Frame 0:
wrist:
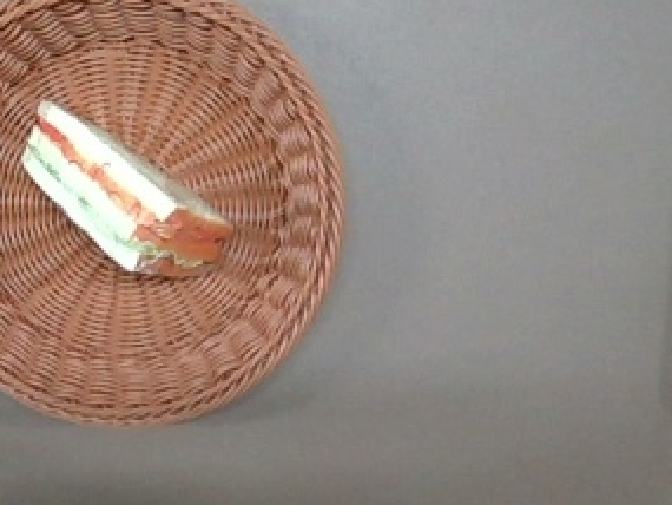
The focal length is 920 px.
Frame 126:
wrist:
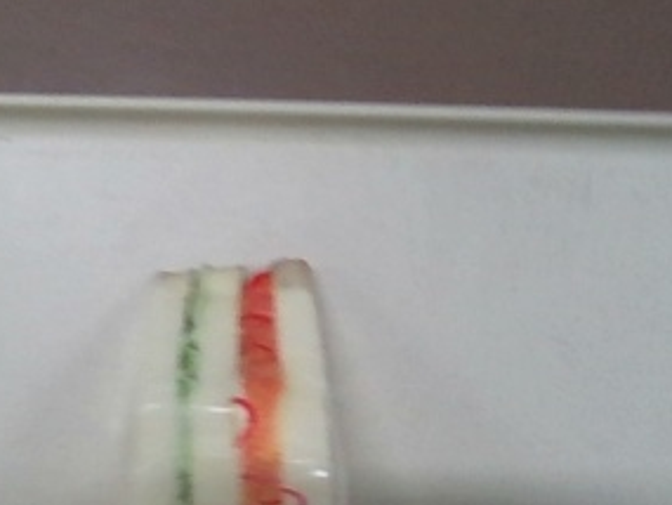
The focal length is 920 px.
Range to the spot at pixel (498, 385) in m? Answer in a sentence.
The spot at pixel (498, 385) sits about 0.289 meters away.

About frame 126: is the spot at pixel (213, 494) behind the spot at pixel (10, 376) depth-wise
no

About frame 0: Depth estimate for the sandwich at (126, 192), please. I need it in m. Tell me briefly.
Depth: 0.536 meters.

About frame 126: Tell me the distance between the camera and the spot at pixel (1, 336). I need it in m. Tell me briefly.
Somewhere near 0.270 meters.

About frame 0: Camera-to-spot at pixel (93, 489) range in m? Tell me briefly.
About 0.665 meters.

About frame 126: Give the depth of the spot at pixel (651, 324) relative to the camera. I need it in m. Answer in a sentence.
I'd say 0.297 meters.

